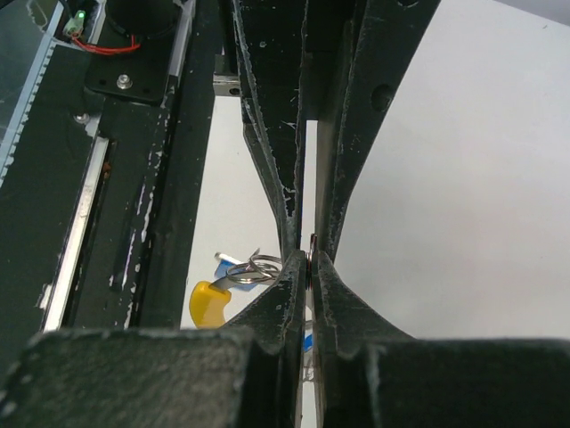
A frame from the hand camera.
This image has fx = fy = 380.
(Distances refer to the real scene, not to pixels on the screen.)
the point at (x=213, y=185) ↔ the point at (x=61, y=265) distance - 14 cm.
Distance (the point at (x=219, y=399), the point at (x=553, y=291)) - 53 cm.
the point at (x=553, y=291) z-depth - 43 cm.
